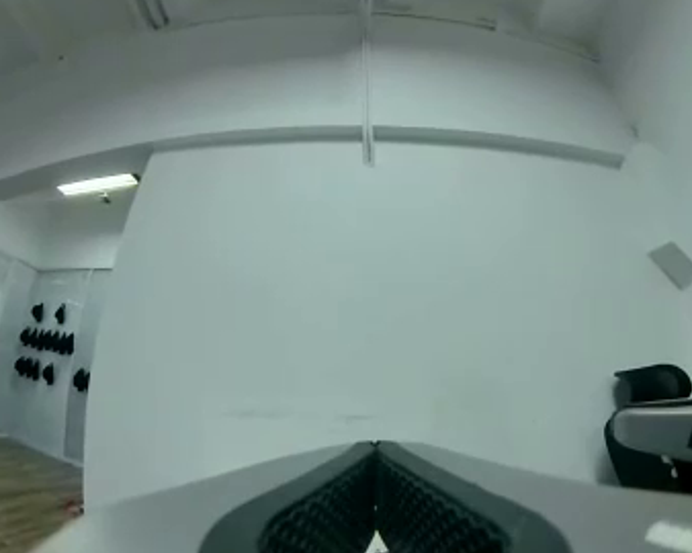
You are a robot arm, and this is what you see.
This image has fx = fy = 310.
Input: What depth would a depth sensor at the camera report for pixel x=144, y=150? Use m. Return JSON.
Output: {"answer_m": 1.32}
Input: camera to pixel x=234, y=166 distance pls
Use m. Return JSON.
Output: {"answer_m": 1.24}
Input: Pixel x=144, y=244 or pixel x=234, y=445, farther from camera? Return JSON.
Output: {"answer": "pixel x=144, y=244"}
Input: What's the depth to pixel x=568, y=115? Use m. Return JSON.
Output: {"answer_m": 1.24}
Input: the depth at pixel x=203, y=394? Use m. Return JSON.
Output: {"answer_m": 0.92}
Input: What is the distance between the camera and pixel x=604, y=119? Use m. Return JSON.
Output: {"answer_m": 1.24}
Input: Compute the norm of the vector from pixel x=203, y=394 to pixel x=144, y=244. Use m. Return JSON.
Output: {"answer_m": 0.65}
